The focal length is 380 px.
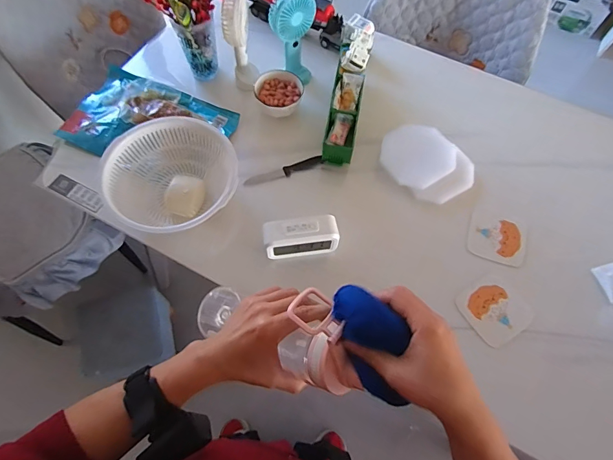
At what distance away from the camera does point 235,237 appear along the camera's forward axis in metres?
0.826

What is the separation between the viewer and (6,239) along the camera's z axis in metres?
1.031

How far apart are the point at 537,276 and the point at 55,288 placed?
118.6cm

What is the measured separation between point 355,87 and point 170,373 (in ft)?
2.229

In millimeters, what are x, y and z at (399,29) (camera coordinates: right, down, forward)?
(257, -552, 1052)

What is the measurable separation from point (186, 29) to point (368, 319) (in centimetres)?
72.5

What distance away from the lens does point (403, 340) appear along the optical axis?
0.324 meters

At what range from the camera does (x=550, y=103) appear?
842 millimetres

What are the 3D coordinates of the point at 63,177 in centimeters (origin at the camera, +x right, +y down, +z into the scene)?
(-50.9, -10.9, 77.9)

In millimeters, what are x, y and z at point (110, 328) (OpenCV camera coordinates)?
(-625, 313, 1179)

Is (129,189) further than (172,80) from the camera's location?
No

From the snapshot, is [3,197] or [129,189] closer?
[129,189]

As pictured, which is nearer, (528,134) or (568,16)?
(528,134)

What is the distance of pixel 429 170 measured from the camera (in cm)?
77.1

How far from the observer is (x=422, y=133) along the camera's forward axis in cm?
79.6

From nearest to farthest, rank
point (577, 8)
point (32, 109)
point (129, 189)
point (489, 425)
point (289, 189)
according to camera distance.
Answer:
point (489, 425), point (129, 189), point (289, 189), point (32, 109), point (577, 8)

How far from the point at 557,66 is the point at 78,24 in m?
2.323

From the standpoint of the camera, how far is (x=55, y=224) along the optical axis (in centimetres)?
107.4

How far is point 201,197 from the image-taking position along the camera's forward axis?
2.399ft

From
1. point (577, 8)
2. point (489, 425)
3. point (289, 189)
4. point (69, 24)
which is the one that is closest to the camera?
point (489, 425)

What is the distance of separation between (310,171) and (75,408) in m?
0.592

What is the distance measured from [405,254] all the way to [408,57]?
501mm

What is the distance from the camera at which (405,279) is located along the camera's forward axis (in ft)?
2.275
